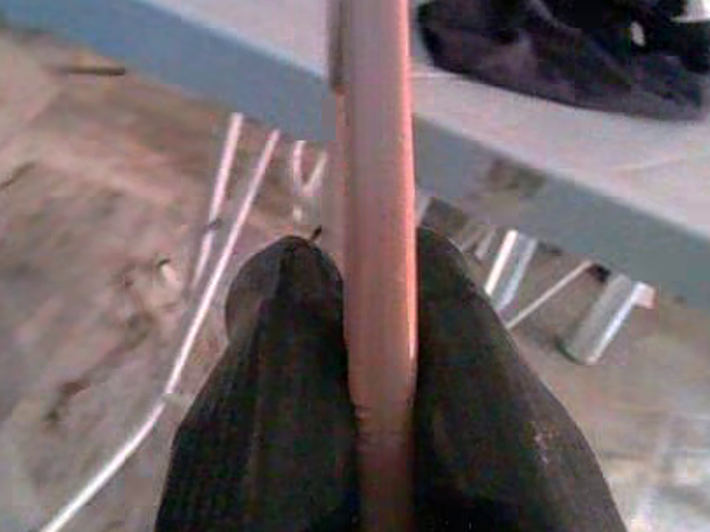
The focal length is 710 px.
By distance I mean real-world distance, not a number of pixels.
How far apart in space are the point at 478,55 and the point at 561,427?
15.19 inches

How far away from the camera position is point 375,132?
2.79 inches

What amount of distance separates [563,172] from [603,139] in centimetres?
8.0

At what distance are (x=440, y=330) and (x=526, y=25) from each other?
0.443 m

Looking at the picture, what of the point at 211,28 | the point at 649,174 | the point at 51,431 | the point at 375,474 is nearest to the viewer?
the point at 375,474

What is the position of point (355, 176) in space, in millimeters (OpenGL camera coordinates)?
(0, 9, -70)

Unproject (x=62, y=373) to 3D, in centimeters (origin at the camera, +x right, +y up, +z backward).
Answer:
(-41.7, -15.3, -100.2)

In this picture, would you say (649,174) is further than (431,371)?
Yes

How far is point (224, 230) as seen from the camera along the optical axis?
0.838 metres

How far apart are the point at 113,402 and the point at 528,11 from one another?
0.784m

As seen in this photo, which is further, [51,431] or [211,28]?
[51,431]

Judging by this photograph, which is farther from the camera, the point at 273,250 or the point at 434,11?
the point at 434,11

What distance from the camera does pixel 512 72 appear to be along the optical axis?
43.2 centimetres

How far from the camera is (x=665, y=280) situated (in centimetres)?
38.5

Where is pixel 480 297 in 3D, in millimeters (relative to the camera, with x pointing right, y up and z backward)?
(13, -3, -76)

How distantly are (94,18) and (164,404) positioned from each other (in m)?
0.612

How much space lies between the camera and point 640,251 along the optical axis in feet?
1.244

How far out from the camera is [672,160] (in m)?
0.446

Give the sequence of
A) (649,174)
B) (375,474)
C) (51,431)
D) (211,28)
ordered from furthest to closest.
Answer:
(51,431) > (649,174) > (211,28) > (375,474)

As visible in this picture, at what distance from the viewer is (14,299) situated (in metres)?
1.069

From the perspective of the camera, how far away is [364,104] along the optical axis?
0.234 ft

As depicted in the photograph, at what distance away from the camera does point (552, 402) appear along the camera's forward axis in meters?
0.067
